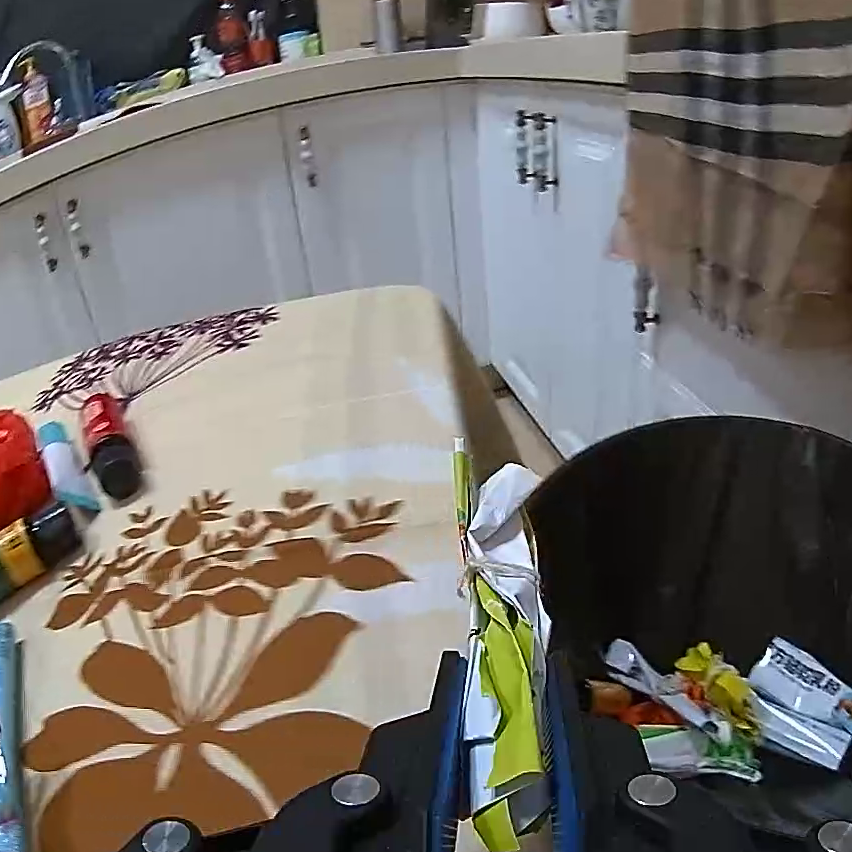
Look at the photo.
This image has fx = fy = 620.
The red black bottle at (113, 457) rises 0.021 meters from the table.
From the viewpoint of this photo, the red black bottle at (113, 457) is 0.218 meters away.
